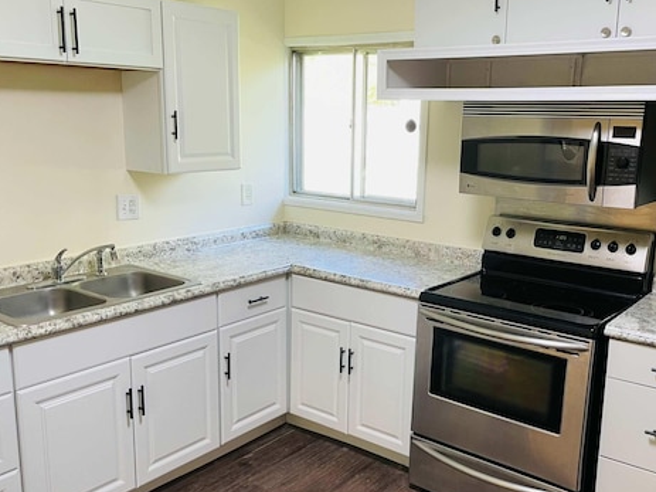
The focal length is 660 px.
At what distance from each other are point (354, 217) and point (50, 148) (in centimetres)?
159

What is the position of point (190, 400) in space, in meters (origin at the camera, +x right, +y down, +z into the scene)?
(-0.59, 0.66, 2.84)

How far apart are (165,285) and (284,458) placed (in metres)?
0.99

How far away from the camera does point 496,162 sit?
2778mm

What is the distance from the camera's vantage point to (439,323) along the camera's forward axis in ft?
8.74

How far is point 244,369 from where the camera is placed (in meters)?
3.08

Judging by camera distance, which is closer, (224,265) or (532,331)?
(532,331)

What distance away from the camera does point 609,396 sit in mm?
2307

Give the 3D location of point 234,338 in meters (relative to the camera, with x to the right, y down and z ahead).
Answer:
(-0.42, 0.42, 3.00)

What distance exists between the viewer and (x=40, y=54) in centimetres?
248

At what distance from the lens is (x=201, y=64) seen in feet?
9.98

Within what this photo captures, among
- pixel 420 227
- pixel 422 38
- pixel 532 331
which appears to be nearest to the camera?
pixel 532 331

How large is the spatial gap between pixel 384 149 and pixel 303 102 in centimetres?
65

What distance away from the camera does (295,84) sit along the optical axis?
3919mm

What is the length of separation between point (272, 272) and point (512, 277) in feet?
3.61

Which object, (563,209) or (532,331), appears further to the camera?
(563,209)

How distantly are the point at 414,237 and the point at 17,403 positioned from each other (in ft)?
6.53

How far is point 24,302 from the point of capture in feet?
8.88

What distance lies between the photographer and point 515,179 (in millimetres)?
2717

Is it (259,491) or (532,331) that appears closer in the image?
(532,331)

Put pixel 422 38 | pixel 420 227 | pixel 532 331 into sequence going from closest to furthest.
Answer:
pixel 532 331
pixel 422 38
pixel 420 227

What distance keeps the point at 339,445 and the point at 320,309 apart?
0.70 meters

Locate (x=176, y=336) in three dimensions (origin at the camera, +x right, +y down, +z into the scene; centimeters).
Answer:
(-62, 37, 274)
